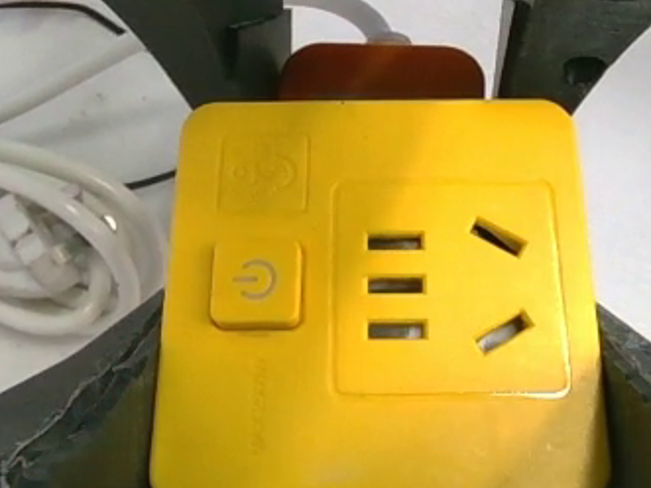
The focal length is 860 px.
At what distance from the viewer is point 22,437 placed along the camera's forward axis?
3.40 inches

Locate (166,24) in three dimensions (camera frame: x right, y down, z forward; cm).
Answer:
(-2.8, -3.8, 15.1)

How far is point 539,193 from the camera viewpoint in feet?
0.398

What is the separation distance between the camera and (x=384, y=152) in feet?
0.409

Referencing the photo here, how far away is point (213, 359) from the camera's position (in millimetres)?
115

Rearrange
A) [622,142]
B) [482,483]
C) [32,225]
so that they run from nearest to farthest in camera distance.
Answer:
[482,483]
[32,225]
[622,142]

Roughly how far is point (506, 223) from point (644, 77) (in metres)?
0.271

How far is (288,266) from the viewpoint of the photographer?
0.117m

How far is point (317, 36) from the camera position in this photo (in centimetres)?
34.7

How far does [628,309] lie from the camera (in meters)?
0.310

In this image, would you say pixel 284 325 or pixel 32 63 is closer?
pixel 284 325

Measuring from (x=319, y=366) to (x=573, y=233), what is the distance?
0.133 ft

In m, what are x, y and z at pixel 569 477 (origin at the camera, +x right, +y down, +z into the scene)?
(0.031, 0.030, 0.108)

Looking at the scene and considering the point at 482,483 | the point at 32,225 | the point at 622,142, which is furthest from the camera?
the point at 622,142

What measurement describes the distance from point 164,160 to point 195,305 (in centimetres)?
20.3

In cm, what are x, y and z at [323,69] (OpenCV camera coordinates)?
(0.0, -4.0, 19.6)

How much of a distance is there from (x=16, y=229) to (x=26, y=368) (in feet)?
0.154

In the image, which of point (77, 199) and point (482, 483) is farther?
point (77, 199)

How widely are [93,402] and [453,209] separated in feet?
0.178

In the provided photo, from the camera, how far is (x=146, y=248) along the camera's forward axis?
299 mm

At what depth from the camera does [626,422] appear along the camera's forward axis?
0.328ft

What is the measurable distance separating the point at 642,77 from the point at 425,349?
0.285 m

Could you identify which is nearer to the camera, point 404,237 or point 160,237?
point 404,237
